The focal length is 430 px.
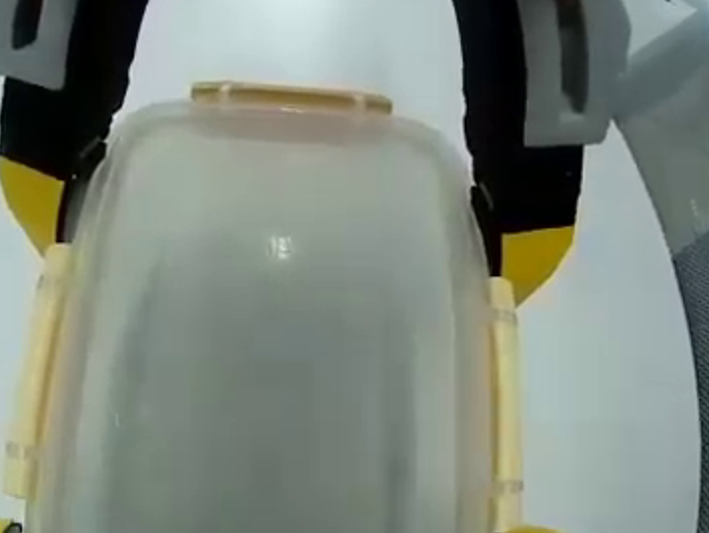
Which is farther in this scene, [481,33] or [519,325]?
[519,325]

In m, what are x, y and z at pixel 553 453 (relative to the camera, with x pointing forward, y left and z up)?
(0.160, -0.092, -0.077)

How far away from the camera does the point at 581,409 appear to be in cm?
17.2

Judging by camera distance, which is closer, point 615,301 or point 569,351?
point 569,351

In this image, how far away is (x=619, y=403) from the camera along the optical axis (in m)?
0.179

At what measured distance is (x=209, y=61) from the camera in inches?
8.78

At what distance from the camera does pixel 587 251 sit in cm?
21.7

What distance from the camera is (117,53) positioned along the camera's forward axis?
2.93 inches

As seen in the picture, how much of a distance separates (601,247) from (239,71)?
23.1 centimetres

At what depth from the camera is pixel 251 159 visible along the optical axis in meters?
0.170

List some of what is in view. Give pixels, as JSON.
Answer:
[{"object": "clear plastic container", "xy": [263, 425]}]

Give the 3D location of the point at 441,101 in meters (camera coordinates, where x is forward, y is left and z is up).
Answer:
(0.243, -0.056, 0.101)

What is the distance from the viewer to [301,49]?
24.2 cm

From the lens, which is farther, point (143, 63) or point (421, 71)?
point (421, 71)

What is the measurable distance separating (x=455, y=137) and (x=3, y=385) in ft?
0.836

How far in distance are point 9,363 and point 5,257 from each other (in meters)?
0.053

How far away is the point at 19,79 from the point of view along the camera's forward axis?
66 mm
